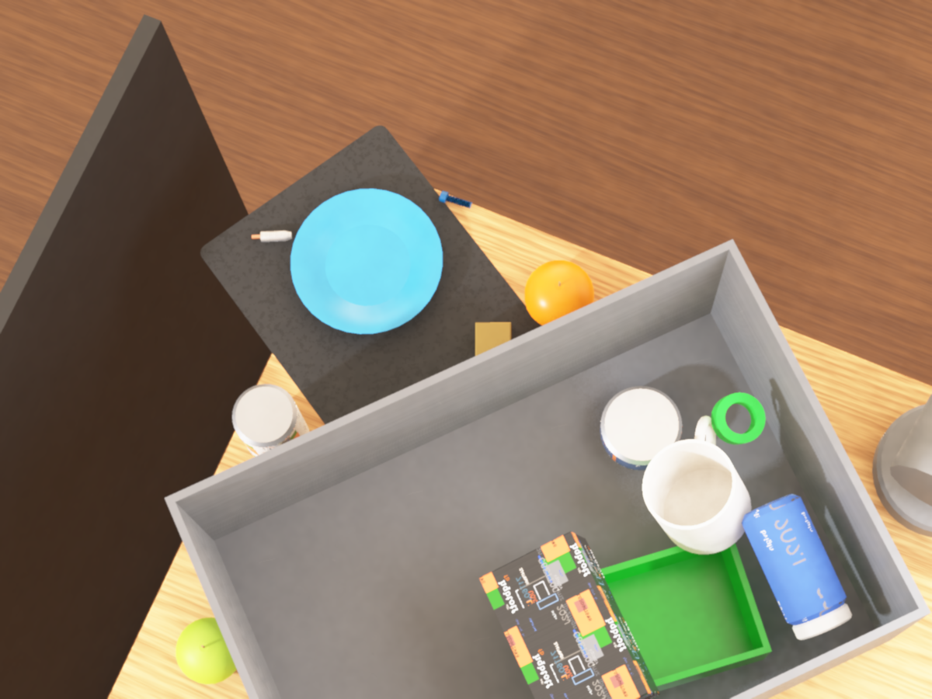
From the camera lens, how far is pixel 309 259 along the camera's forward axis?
2.074 m

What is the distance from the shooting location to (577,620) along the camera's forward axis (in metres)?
1.828

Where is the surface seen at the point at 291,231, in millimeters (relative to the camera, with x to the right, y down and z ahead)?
(-193, -131, 2097)

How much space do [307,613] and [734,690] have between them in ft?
1.469

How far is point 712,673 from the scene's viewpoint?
192.9 centimetres

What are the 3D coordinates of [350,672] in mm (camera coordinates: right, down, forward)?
(-119, 334, 1962)

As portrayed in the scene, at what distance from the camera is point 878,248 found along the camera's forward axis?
3.006m

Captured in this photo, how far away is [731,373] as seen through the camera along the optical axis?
2030 mm

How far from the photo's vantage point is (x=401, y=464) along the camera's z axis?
79.47 inches

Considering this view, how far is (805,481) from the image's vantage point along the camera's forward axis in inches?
77.36

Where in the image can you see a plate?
[366, 261]

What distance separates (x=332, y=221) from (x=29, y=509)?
1.637 ft

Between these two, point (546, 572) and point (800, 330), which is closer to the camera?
point (546, 572)

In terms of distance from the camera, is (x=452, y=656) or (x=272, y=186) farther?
(x=272, y=186)

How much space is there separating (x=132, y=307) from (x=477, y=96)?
999 millimetres

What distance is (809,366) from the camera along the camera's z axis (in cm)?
203.2

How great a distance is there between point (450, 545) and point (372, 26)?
54.21 inches

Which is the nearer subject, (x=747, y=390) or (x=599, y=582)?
(x=599, y=582)
